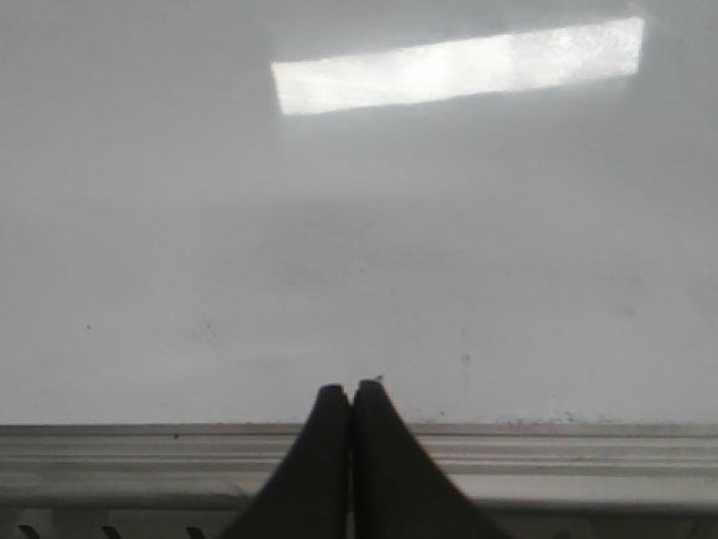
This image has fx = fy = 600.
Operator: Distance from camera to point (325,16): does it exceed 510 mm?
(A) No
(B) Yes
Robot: (A) No
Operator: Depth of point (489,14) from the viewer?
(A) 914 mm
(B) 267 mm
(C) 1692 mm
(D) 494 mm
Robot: (B) 267 mm
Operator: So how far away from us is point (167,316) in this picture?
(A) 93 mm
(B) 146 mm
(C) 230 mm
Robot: (C) 230 mm
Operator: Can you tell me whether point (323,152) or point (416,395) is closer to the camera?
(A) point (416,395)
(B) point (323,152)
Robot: (A) point (416,395)
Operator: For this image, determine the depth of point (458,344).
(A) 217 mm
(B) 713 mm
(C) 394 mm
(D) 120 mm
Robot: (A) 217 mm
